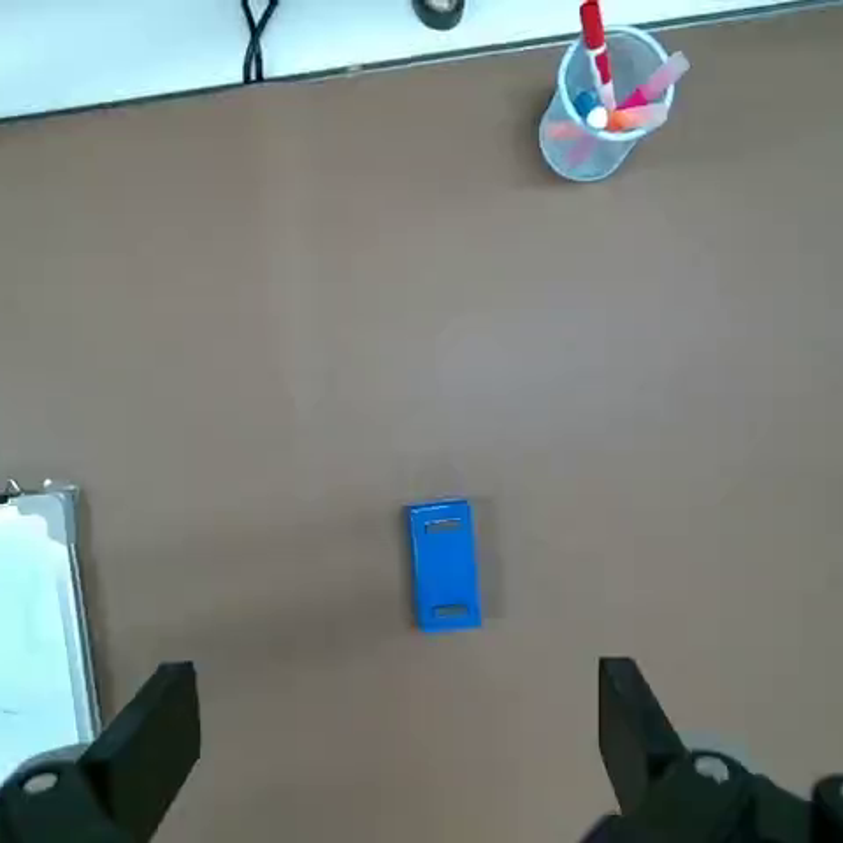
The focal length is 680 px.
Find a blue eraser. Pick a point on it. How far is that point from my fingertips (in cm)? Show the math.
Where the fingertips would meet: pixel (404, 662), depth ≈ 15.6 cm
Blue eraser: pixel (441, 527), depth ≈ 57.0 cm
Forward = object depth - fingertip depth = 57.0 - 15.6 = 41.4 cm
Right of the fingertips ≈ 0.9 cm
Down from the fingertips ≈ 3.2 cm
Straight-line distance = sqrt(forward^2 + right^2 + down^2) = sqrt(41.4^2 + 0.9^2 + 3.2^2) = 41.5 cm
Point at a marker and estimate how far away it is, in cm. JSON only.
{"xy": [605, 86], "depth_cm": 53.0}
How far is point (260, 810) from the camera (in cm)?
59.8
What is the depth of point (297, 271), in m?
0.605
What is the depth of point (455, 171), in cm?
60.9
